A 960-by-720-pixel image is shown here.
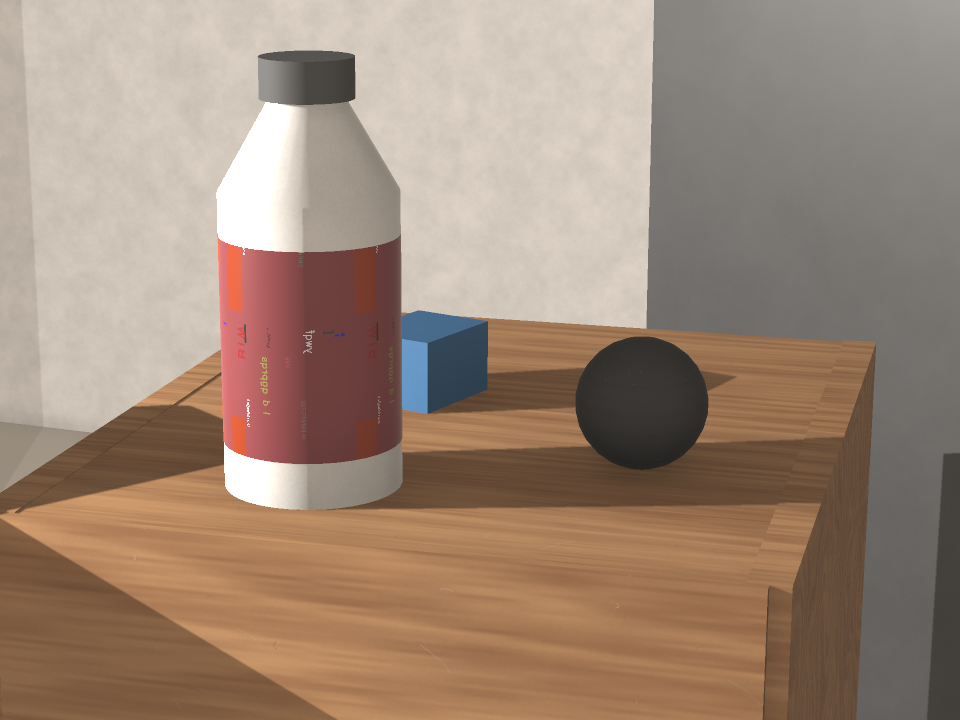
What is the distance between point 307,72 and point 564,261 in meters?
3.372

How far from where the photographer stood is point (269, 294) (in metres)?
0.643

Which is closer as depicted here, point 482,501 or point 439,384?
point 482,501

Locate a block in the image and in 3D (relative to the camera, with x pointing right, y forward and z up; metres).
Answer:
(442, 360), at (-0.014, 0.765, 0.000)

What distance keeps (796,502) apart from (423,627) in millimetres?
128

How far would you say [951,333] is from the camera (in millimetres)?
1061

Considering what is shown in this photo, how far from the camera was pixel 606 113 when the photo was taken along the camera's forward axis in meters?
3.902

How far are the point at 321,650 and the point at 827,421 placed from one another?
218mm

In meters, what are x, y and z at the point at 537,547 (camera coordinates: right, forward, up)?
(0.017, 0.627, -0.056)

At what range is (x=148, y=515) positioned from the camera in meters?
0.653

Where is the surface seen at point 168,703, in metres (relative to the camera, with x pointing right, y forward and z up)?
(-0.096, 0.654, -0.106)

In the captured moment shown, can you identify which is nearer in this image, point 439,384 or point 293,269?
point 293,269

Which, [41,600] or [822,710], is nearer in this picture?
[41,600]

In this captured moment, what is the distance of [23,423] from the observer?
14.849 feet

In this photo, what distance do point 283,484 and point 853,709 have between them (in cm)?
33.2

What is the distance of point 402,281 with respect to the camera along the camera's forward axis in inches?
162.62

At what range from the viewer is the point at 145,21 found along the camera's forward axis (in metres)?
4.191

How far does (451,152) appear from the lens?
402.9 centimetres
